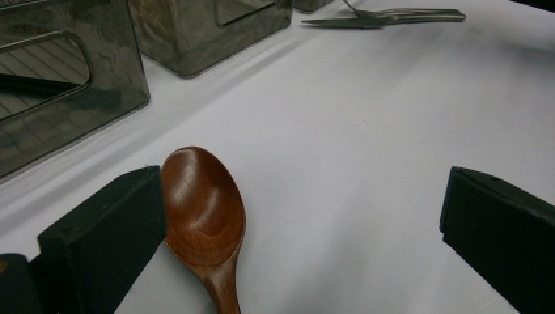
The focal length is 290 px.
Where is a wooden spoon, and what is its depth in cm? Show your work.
Position in the image: (204, 209)
Edge pixels: (200, 149), (209, 294)
Size in pixels = sqrt((209 - 200)^2 + (294 - 149)^2) = 145 px
Actual size: about 7.3 cm
Depth = focal length * actual size / size in pixels = 290 * 7.3 / 145 = 14.6 cm
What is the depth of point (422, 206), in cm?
17.2
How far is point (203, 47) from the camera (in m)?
0.219
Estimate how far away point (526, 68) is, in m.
0.301
